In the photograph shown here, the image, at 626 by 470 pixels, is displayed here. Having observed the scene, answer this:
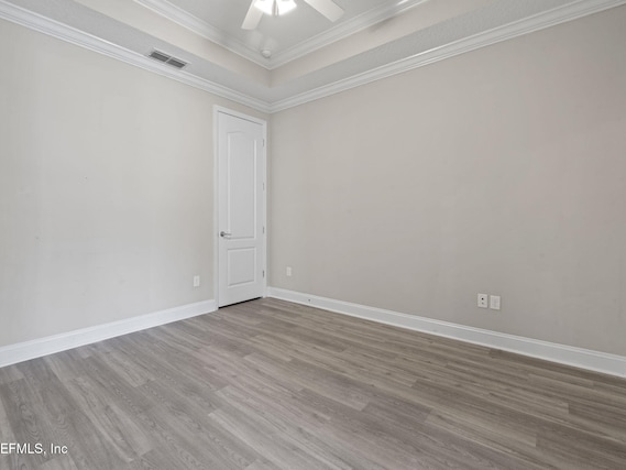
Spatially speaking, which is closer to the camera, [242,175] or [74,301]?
[74,301]

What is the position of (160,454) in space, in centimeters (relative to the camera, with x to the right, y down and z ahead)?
(-75, 107, 142)

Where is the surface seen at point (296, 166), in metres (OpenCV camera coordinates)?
(-0.24, -0.95, 4.14)

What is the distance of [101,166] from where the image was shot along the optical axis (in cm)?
273

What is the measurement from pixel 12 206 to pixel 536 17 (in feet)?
14.7

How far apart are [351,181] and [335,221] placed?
54 centimetres

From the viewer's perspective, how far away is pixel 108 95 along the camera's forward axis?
276 cm

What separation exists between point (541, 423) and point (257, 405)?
1628 millimetres

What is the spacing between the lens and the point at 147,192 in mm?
3075

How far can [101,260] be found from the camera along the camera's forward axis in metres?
2.75

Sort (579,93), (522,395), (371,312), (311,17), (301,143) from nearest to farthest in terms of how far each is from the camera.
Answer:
(522,395) < (579,93) < (311,17) < (371,312) < (301,143)

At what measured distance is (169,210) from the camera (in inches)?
129

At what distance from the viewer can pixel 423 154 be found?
310 cm

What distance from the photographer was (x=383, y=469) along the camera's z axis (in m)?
1.38

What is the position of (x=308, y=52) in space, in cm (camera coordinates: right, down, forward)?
(-6, -207, 337)

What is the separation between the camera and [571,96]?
2432 millimetres

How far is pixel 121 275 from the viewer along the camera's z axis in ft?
9.47

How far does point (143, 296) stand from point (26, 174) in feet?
4.82

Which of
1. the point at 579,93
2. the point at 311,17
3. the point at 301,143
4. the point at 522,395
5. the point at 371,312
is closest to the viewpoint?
the point at 522,395

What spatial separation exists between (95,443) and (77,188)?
2118 millimetres

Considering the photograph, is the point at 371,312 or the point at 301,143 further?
the point at 301,143

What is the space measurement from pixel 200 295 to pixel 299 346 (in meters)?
1.54

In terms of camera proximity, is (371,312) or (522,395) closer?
(522,395)
